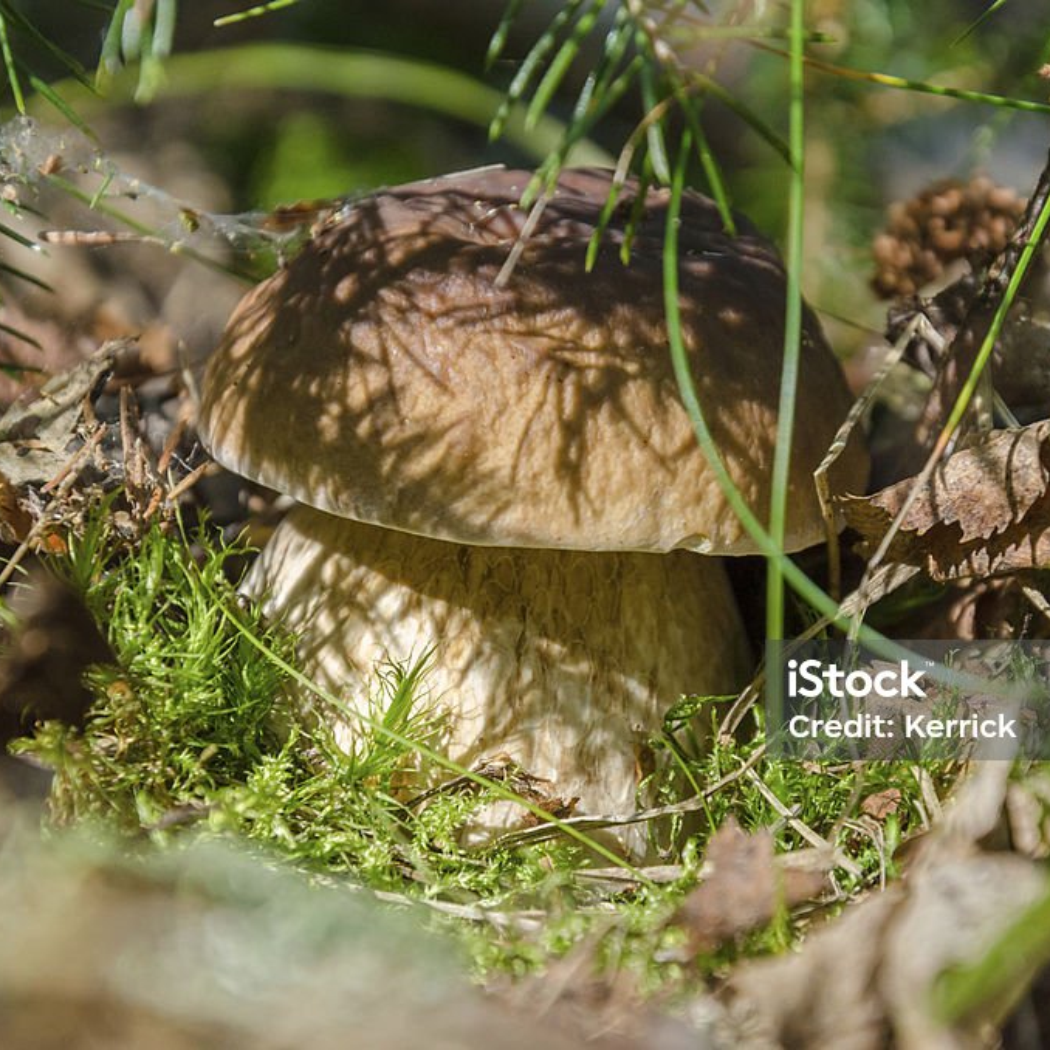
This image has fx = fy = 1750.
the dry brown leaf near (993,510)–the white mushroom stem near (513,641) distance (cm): 7
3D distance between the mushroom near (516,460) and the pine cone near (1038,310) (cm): 11
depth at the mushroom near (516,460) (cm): 24
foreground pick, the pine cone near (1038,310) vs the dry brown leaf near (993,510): dry brown leaf
